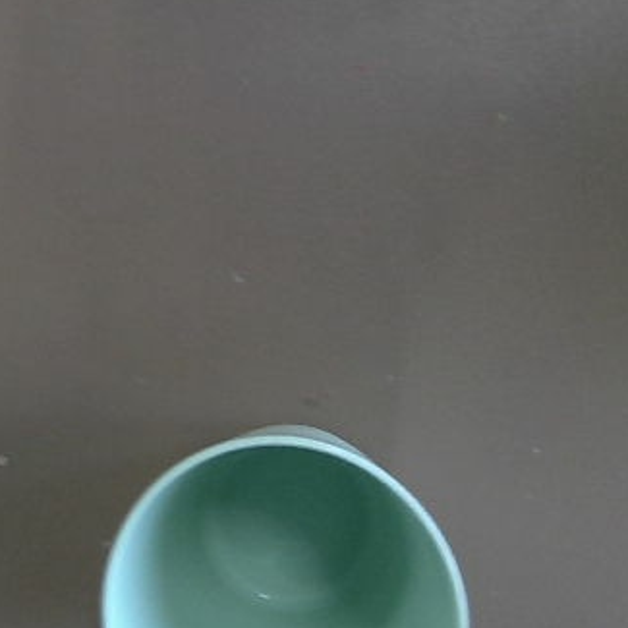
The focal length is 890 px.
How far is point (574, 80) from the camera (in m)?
0.26
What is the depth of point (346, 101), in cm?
27.2
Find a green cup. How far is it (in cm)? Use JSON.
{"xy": [285, 594], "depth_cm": 26.9}
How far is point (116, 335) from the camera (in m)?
0.28
